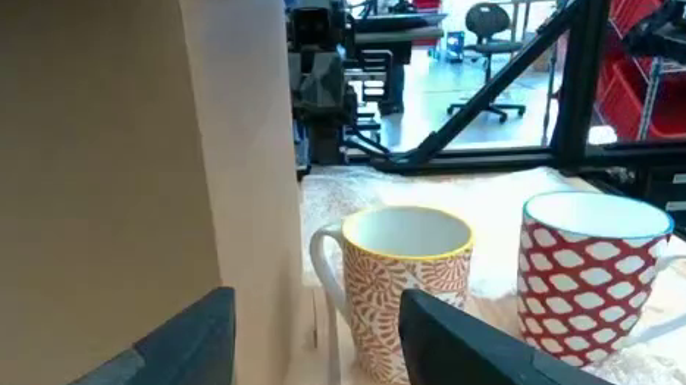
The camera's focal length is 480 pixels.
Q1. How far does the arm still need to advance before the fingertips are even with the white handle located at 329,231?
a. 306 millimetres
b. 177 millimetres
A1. b. 177 millimetres

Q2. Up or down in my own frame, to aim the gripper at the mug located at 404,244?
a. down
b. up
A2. a. down

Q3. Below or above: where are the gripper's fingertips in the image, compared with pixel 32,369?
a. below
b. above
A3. b. above

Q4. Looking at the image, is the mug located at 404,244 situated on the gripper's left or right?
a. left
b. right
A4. b. right

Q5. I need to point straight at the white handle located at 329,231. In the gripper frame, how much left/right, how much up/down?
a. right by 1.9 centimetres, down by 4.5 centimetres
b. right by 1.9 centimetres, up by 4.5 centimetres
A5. a. right by 1.9 centimetres, down by 4.5 centimetres

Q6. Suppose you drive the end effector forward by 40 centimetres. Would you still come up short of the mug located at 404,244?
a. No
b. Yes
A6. a. No

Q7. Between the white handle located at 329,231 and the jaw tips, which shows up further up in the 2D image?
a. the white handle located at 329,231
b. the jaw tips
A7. a. the white handle located at 329,231

